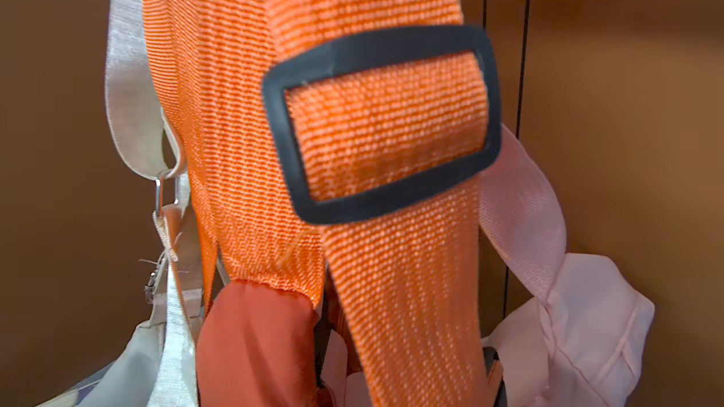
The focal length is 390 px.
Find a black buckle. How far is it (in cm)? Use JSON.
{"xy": [351, 54], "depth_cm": 6.7}
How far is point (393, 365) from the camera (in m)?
0.08
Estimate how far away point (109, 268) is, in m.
0.51
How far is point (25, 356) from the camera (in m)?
0.47
